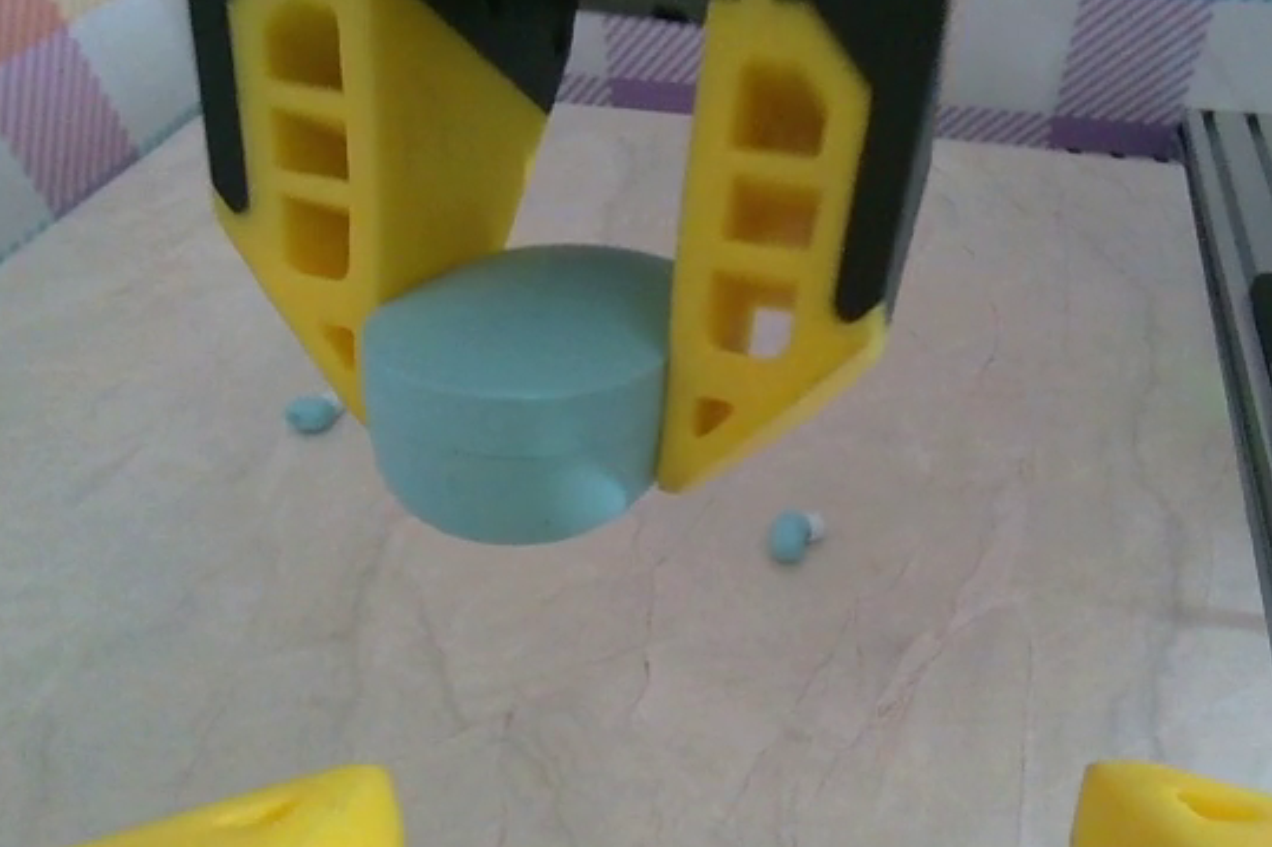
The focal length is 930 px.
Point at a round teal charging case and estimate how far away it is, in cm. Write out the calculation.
Pixel: (496, 404)
Opposite edges: (366, 395), (664, 395)
Size in pixels = 664 - 366 = 298 px
Physical size: about 3.6 cm
Depth = focal length * physical size / size in pixels = 930 * 3.6 / 298 = 11.2 cm
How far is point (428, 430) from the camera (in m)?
0.108
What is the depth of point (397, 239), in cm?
12.4
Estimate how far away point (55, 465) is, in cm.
43.9
